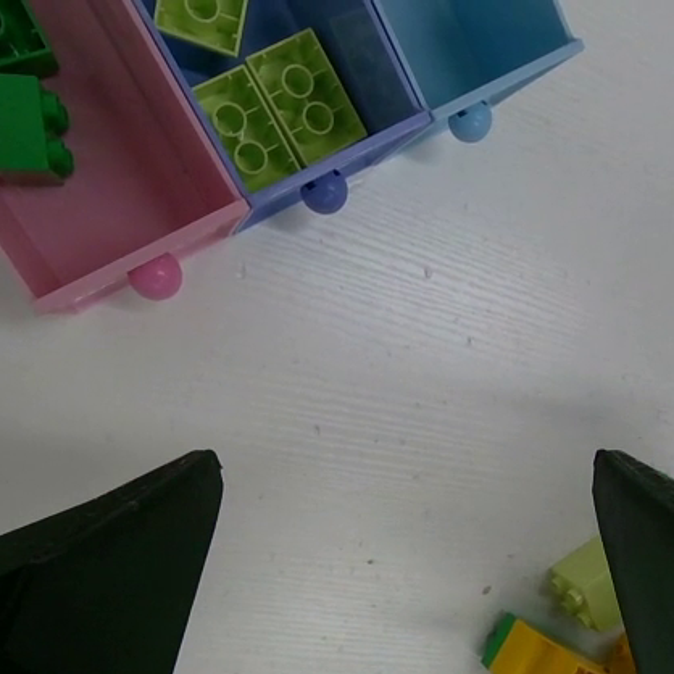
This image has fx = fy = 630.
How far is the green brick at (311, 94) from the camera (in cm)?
26.8
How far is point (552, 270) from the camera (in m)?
0.341
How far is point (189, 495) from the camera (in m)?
0.133
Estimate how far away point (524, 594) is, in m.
0.356
